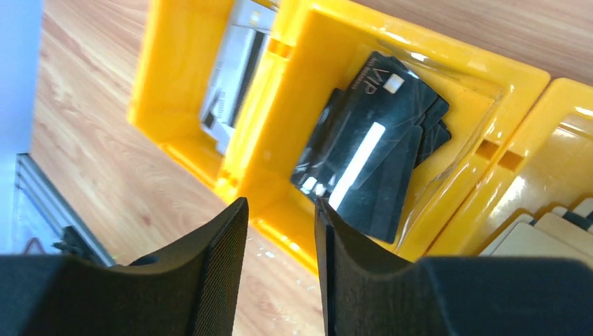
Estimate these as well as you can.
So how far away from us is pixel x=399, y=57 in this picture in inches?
About 7.9 inches.
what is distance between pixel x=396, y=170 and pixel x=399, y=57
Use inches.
I get 3.0 inches.
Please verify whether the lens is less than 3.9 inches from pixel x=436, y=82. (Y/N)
N
